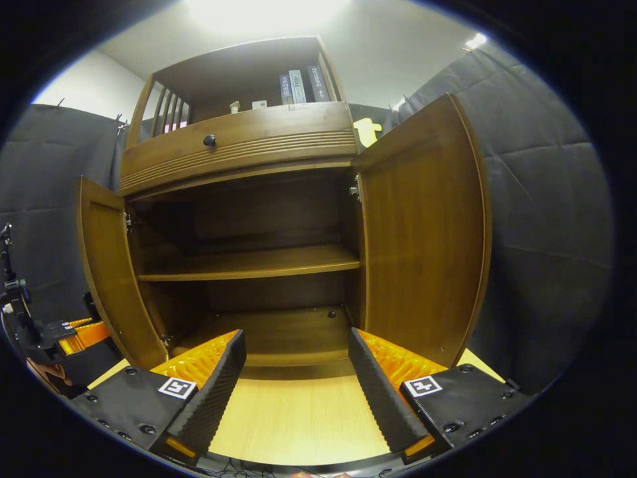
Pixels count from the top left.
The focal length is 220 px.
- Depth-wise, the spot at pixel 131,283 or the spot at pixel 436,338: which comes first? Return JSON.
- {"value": "spot at pixel 436,338"}
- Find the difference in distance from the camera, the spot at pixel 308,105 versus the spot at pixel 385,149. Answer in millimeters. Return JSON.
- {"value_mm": 107}
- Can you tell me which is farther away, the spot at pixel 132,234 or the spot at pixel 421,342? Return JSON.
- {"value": "spot at pixel 132,234"}
